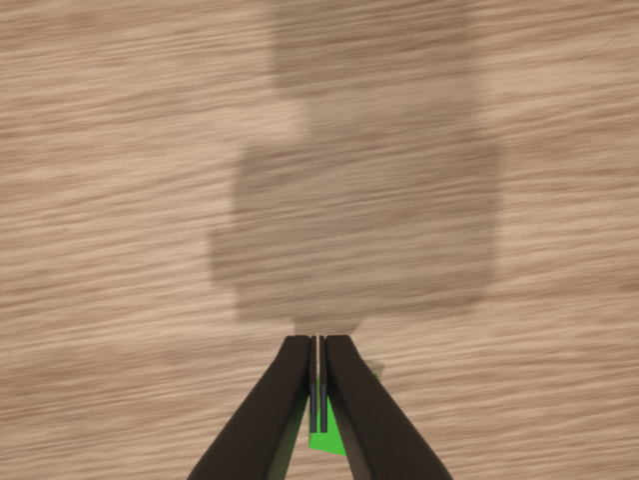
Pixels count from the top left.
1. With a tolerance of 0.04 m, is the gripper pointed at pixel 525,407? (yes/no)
no
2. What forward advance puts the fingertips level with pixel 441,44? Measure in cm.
2.1 cm
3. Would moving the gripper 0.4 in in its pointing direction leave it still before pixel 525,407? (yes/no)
yes
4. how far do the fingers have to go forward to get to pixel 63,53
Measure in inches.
0.7 in
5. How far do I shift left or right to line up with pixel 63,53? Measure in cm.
left by 9.5 cm
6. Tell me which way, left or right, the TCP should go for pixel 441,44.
right
